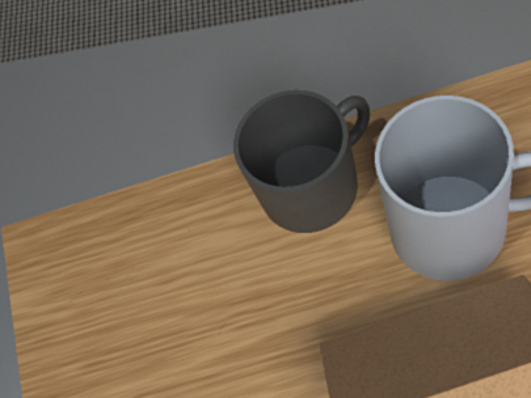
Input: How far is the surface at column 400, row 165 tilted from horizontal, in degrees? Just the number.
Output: 90
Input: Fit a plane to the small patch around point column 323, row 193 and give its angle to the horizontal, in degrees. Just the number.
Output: 89
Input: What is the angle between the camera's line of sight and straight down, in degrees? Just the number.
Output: 30
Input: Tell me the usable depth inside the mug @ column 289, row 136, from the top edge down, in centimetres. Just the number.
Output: 7
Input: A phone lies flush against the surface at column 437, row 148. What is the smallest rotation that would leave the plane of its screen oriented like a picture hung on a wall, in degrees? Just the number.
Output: 0
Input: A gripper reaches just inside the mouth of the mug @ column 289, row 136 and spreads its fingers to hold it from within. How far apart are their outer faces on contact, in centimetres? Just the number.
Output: 8
